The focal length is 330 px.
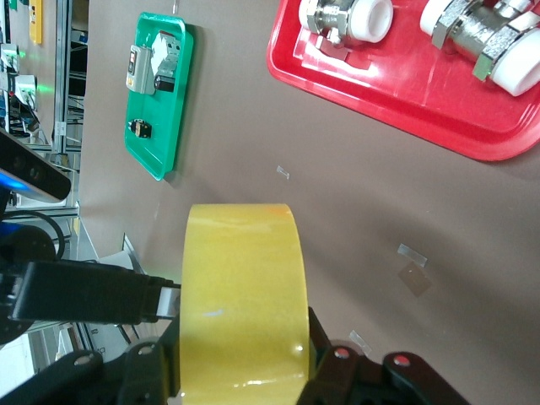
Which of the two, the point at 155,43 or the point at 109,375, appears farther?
the point at 155,43

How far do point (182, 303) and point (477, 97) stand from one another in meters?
0.289

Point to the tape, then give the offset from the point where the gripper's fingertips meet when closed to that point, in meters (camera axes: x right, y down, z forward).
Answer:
(245, 295), offset (0.000, -0.023, -0.035)

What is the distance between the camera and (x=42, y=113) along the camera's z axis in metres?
2.084

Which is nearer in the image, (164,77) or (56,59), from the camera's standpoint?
(164,77)

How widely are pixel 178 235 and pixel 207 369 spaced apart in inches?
25.00

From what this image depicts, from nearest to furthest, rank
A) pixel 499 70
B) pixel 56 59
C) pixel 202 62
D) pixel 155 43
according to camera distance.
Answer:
pixel 499 70 < pixel 202 62 < pixel 155 43 < pixel 56 59

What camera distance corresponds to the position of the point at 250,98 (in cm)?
51.9

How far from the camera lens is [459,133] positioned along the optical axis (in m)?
0.274

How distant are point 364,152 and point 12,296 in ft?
1.130

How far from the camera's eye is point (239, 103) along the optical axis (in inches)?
21.29

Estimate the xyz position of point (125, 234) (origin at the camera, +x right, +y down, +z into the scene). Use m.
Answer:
(-0.453, 0.096, 1.003)

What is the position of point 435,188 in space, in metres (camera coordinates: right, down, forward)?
(0.159, -0.015, 0.315)

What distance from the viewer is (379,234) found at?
36.3 centimetres

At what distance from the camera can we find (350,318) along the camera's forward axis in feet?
1.301

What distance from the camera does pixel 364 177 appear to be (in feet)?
1.223

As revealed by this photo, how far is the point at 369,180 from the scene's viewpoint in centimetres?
36.8

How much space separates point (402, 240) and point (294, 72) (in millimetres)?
239
